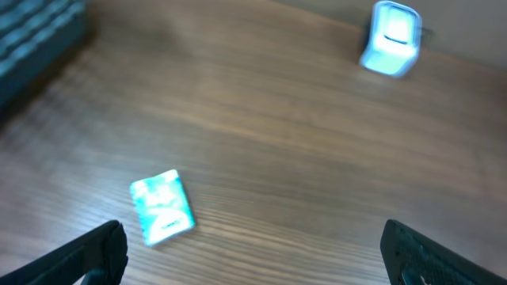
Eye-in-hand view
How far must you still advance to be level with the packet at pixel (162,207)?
0.16 metres
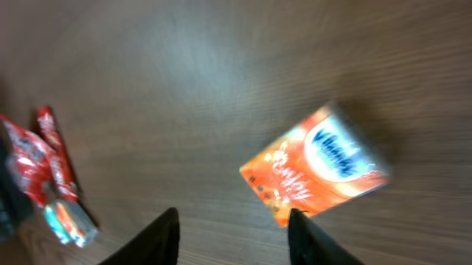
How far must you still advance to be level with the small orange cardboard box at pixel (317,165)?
0.04 metres
